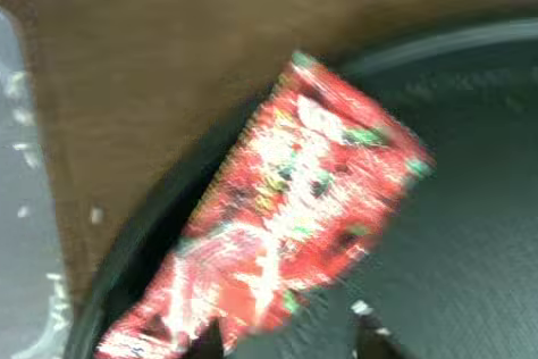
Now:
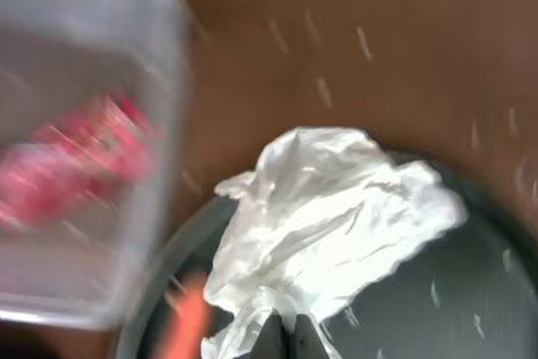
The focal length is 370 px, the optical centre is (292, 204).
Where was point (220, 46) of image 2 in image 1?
out of view
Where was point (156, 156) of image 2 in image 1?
[31, 191]
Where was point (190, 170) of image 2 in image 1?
[85, 196]
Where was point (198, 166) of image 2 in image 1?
[94, 185]
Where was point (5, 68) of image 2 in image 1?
out of view
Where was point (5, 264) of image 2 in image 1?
out of view
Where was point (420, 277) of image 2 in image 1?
out of view
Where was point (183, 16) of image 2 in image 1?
out of view
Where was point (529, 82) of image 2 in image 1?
out of view
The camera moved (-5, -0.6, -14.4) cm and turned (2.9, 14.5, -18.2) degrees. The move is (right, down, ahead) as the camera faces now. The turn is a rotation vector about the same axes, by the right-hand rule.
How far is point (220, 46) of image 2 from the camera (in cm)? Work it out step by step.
Same point in image 1: out of view, so can't triangulate
Estimated depth ≈ 28.6 cm
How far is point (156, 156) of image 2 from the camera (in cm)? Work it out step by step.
Same point in image 1: (31, 191)
Lens distortion: small
Without the rotation = (31, 191) rotated by (-2.9, -14.5, 18.2) degrees = (-119, 91)
Parallax in x = -119 − 156 = -275 px
Pixels from centre = -119 − 292 = -411 px
Depth = (focal length × move right − pixels from centre × move ahead) / parallax = (370 × (-5) − (-411) × (-14.4)) / (-275) = (-1850 − 5918.4) / (-275) = -7768.4 / (-275) = 28.2 cm
